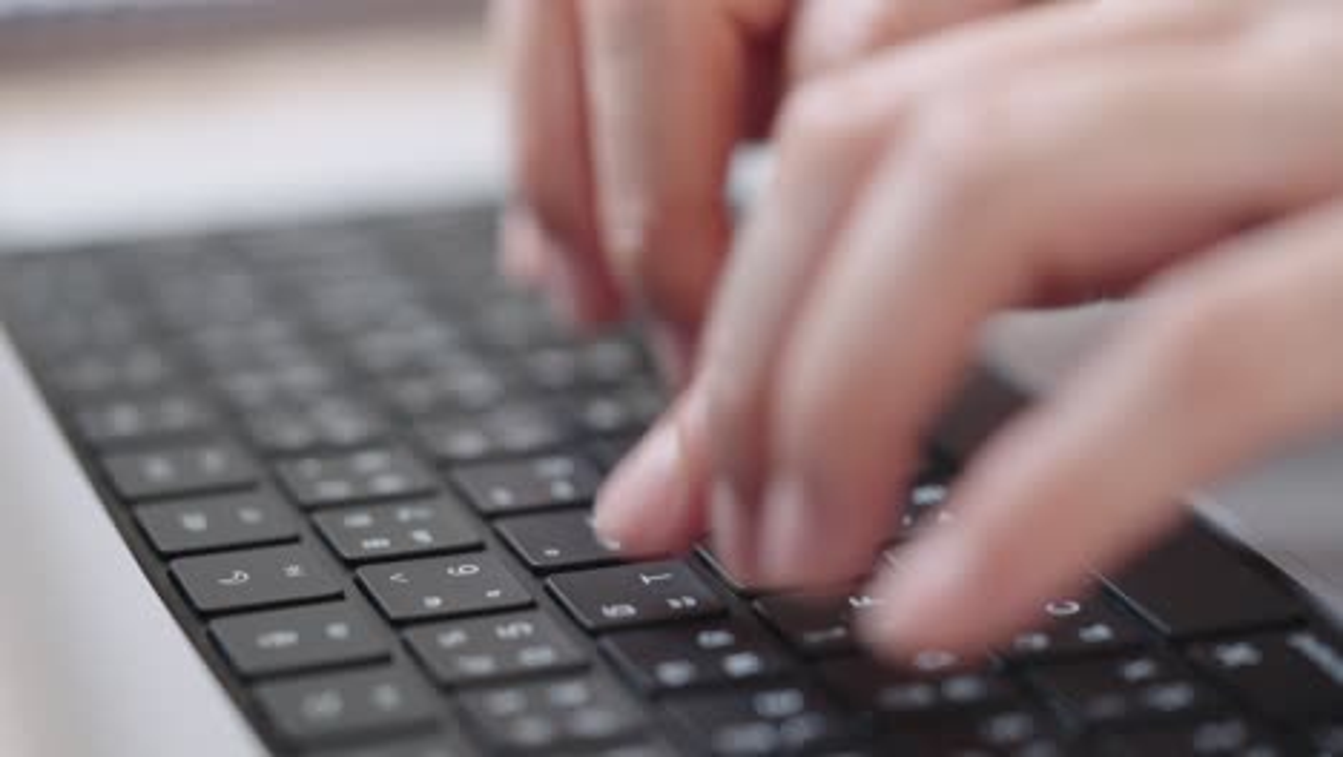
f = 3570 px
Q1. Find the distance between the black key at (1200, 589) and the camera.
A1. 29.9 centimeters

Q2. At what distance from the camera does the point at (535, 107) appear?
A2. 36.7 centimeters

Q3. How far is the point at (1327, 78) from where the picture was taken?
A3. 26.5 centimeters

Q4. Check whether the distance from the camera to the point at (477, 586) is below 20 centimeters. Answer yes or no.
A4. no

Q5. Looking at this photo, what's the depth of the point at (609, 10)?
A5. 33.6 centimeters

